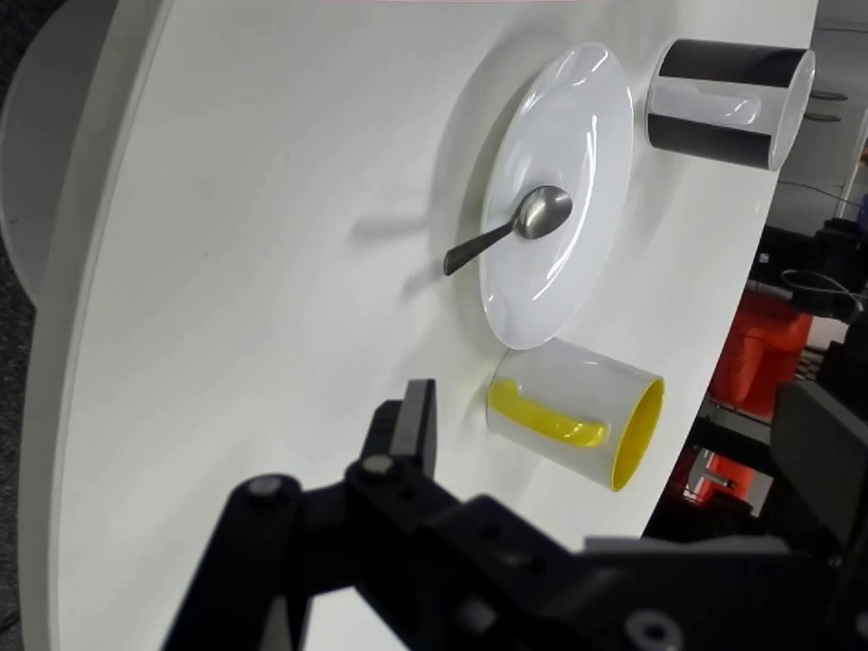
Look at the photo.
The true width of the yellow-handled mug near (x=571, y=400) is 7.6 centimeters.
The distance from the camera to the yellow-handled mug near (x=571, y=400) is 39.1 centimeters.
